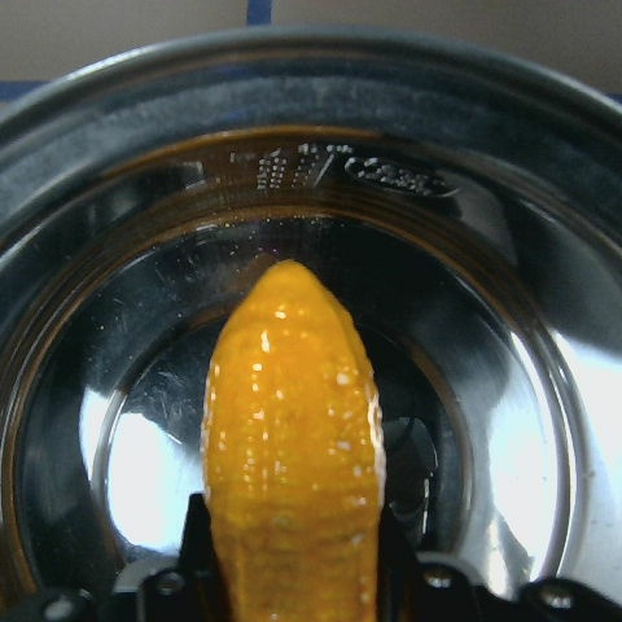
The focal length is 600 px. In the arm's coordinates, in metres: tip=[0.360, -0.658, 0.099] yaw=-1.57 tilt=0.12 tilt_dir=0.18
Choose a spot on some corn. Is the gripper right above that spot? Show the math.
Corn: pixel (292, 437)
Spot straight below the gripper: (286, 532)
Offset right in the picture ≈ -0.001 m
Offset up in the picture ≈ 0.034 m
Picture right, in the arm's axes = (cos(yaw), sin(yaw)) = (cos(-1.57), sin(-1.57)) = (0.001, -1.000)
Picture up, in the arm's axes = (-sin(yaw), cos(yaw)) = (1.000, 0.001)
Move = offset right × picture right + offset up × picture up = -0.001 × (0.001, -1.000) + 0.034 × (1.000, 0.001) = (0.034, 0.001) m
New position = tip + move = (0.360, -0.658) + (0.034, 0.001) = (0.394, -0.657) m
Length of the move = √(0.034² + 0.001²) = 0.034 m
Lined up (within 0.02 m)? 0.034 ≥ 0.02, so no
